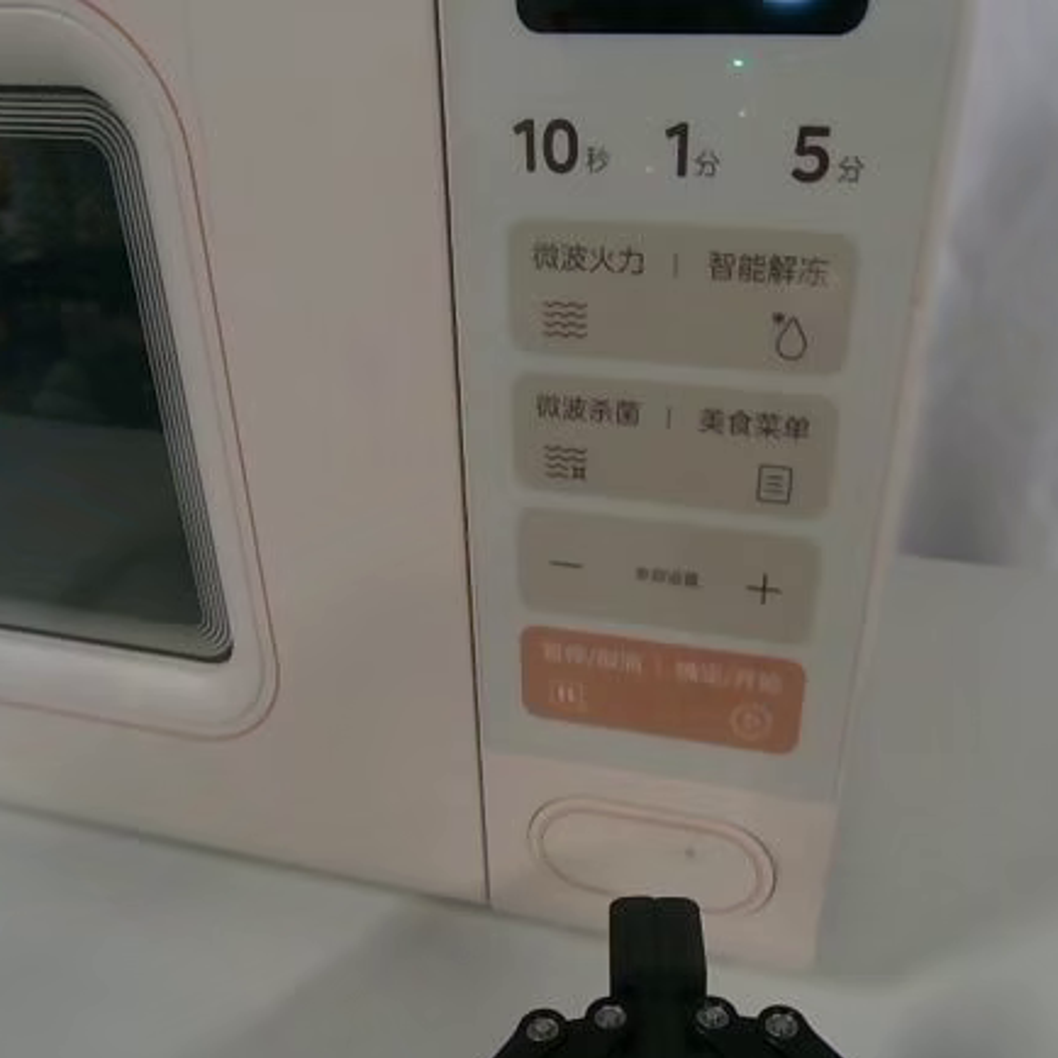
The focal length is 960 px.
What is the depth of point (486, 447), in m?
0.182
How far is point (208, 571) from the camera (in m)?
0.219
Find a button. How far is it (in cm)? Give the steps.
Location: (615, 852)
Edges: (532, 835), (772, 878)
Apparent size = sqrt((772 - 532)^2 + (878 - 835)^2) = 244 px
Physical size ≈ 5.6 cm
Distance from the camera = focal length * physical size / apparent size = 960 * 5.6 / 244 = 22.0 cm
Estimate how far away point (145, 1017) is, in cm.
22.8
